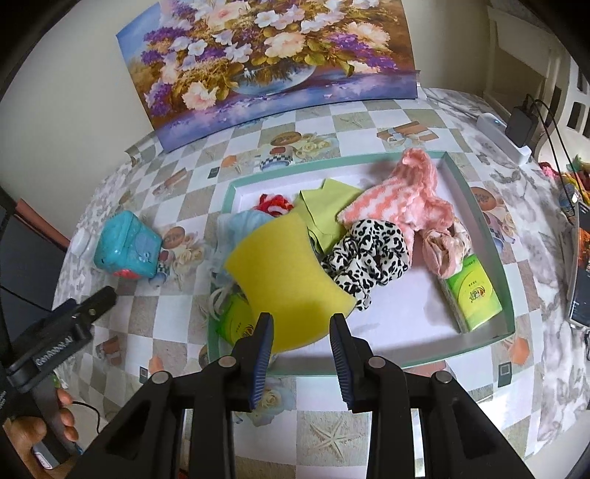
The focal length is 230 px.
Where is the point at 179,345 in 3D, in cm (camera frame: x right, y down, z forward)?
(-14.6, 10.4, 23.5)

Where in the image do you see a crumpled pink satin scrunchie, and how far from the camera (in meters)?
(444, 245), 0.162 meters

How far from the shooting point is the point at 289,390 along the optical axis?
189 millimetres

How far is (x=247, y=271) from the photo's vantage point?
17.2cm

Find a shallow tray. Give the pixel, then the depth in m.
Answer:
(424, 313), 0.186 m

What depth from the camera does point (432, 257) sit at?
170mm

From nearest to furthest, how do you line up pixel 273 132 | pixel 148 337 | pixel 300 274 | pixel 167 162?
pixel 300 274 < pixel 148 337 < pixel 273 132 < pixel 167 162

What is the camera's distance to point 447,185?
23.3cm

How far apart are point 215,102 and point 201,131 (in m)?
0.078

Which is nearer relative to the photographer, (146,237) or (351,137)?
(146,237)

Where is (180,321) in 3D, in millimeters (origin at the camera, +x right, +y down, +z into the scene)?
(-148, 78, 248)

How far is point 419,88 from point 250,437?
656 mm

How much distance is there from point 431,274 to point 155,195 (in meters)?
0.489

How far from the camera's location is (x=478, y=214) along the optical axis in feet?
0.615

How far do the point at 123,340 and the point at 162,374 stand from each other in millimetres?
306

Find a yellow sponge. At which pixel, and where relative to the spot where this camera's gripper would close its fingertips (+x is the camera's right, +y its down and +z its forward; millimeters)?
[285,280], offset (-10, -22, 28)

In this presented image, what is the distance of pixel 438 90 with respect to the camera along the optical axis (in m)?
0.333

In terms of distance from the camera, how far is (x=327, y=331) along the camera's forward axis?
0.142 metres

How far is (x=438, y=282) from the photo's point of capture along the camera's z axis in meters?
0.193

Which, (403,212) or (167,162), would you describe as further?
(167,162)
